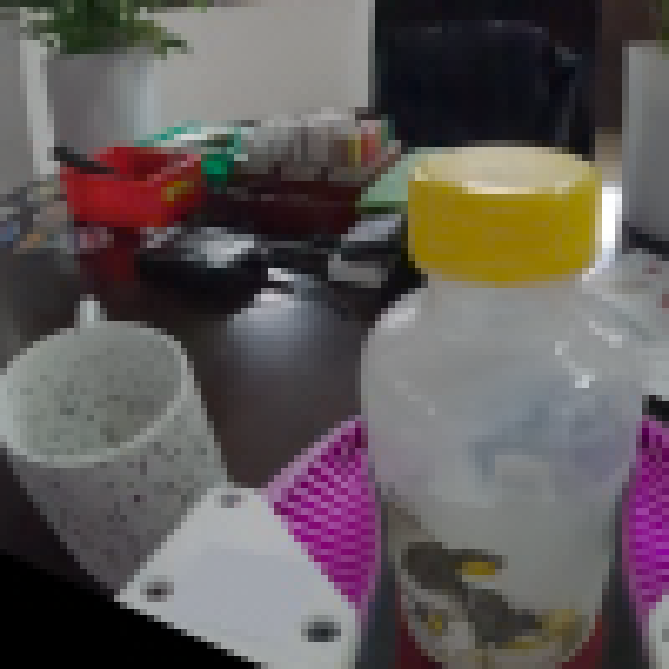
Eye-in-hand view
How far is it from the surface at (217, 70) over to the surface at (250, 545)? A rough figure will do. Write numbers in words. Three hundred twenty-nine centimetres
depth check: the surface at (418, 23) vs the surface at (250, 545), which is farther The surface at (418, 23)
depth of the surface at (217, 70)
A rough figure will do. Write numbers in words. Two hundred ninety-eight centimetres
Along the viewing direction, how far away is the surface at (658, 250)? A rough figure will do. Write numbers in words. Forty-two centimetres
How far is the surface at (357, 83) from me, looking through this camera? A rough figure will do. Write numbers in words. Three hundred thirty-eight centimetres
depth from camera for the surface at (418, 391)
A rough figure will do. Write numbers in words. Eleven centimetres
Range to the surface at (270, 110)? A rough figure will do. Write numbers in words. Three hundred twenty-eight centimetres
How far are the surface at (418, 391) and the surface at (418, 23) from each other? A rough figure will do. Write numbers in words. One hundred five centimetres
